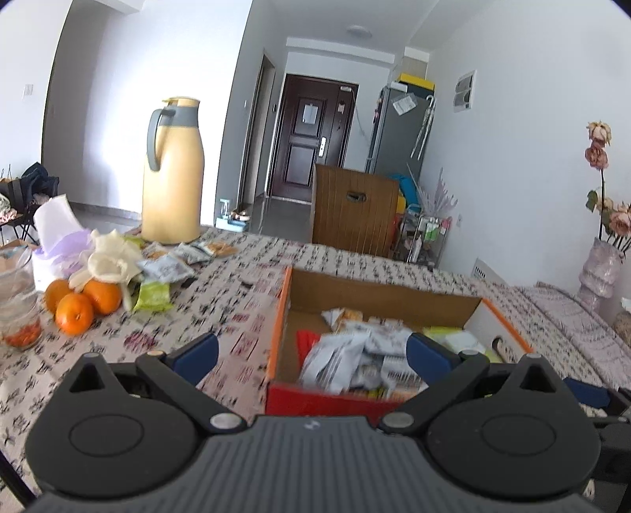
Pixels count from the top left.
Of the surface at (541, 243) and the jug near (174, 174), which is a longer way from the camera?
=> the surface at (541, 243)
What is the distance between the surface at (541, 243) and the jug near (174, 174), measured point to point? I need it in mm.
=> Straight line: 1373 millimetres.
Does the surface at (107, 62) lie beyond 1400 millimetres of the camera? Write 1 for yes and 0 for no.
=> 1
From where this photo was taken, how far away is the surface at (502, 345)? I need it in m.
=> It's 0.356 metres away.
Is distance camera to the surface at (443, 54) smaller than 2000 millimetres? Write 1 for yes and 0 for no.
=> 0
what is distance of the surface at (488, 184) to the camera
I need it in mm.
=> Roughly 1532 millimetres from the viewpoint.
